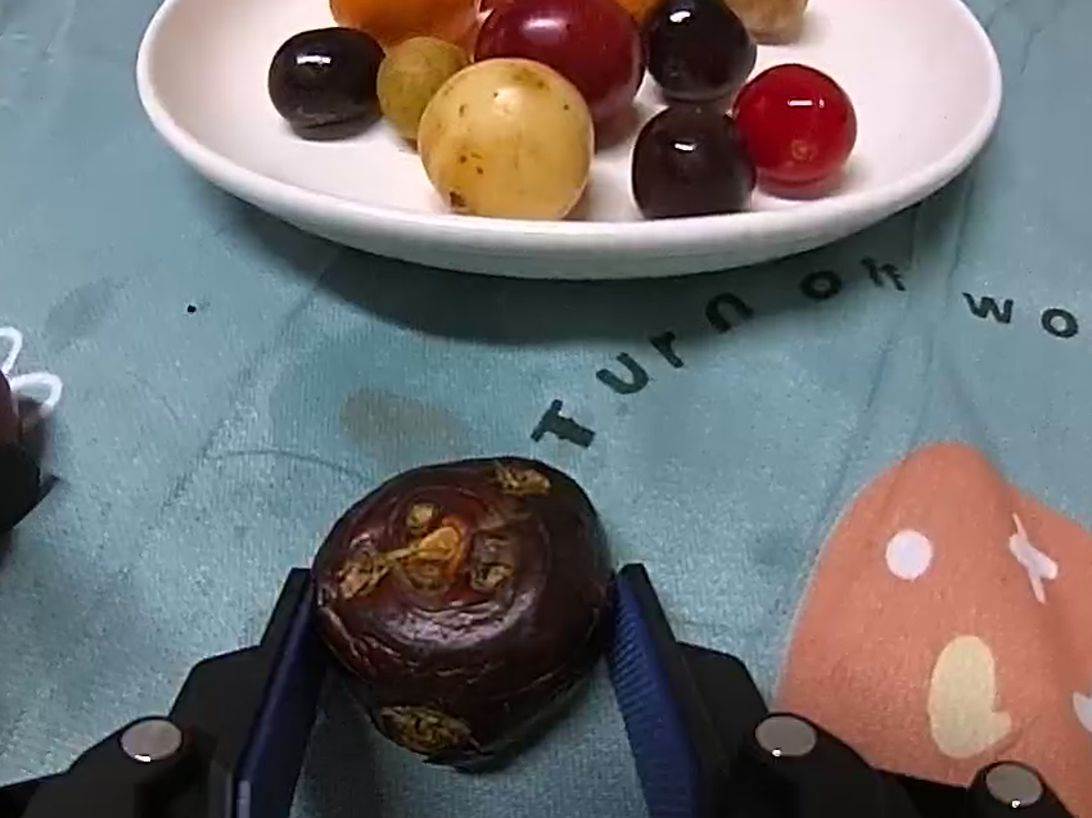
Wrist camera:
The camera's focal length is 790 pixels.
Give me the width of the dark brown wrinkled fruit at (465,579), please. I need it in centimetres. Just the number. 4.2
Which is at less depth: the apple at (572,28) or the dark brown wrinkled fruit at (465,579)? dark brown wrinkled fruit
